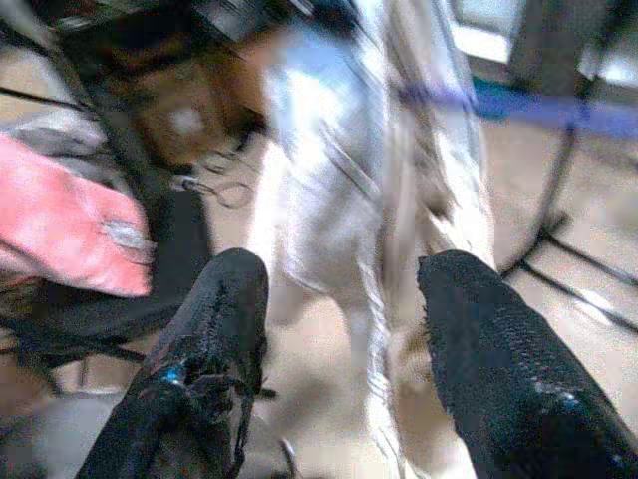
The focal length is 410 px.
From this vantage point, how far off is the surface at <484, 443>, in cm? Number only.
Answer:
6.4
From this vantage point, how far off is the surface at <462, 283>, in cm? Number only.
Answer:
8.0
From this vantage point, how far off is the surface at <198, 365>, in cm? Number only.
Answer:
6.2
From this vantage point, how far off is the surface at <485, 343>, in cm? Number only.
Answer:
6.7
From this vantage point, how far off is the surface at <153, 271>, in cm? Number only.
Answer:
80.7
